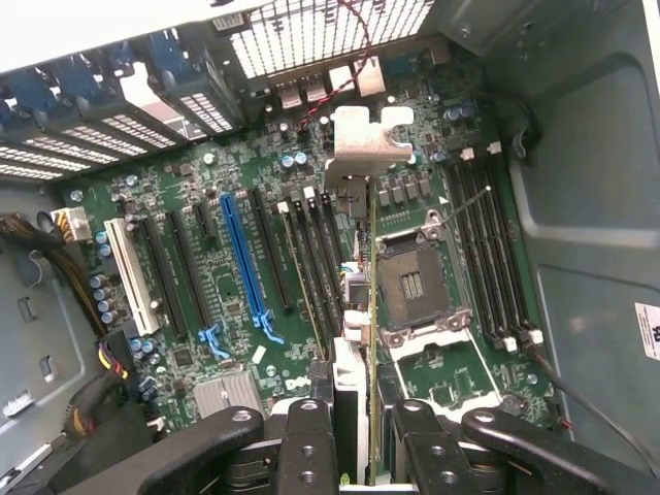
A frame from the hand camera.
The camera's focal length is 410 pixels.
Which is nearer in depth, pixel (x=560, y=362) or pixel (x=465, y=25)?
Answer: Pixel (x=465, y=25)
need distance the processor socket at pixel (x=407, y=283) to pixel (x=560, y=362)
Answer: 13.2 cm
quick check: pixel (x=451, y=208) or pixel (x=625, y=176) closer to cam?
Answer: Pixel (x=625, y=176)
Which one is closer to the lens, the processor socket at pixel (x=407, y=283) or pixel (x=535, y=52), in this image?
Answer: Pixel (x=535, y=52)
How far is it from pixel (x=626, y=224) over to the green motherboard at pixel (x=237, y=321)?
Answer: 25.1 cm
From the camera's point of view, is pixel (x=271, y=317) or pixel (x=626, y=224) farther away?
Answer: Pixel (x=271, y=317)
Estimate the distance between the camera and the green motherboard at pixel (x=237, y=321).
Answer: 30.5 cm
how far is it pixel (x=271, y=317) to pixel (x=625, y=176)
Answer: 23.3 cm
